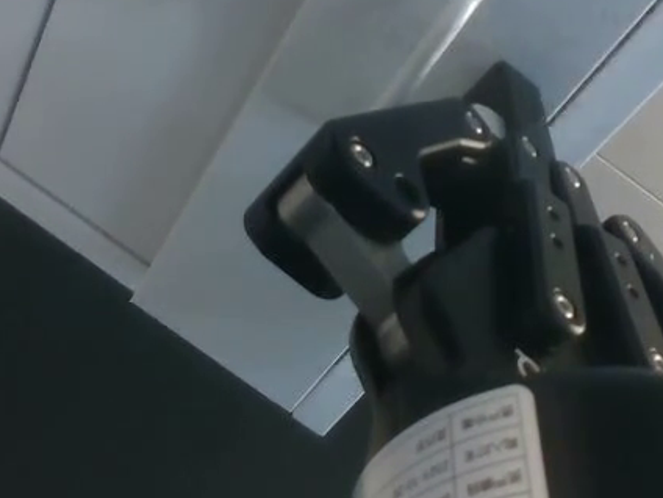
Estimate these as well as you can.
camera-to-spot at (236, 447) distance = 1.200 m
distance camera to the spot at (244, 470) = 1.188 m
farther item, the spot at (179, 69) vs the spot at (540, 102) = the spot at (179, 69)
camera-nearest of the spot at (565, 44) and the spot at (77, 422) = the spot at (565, 44)
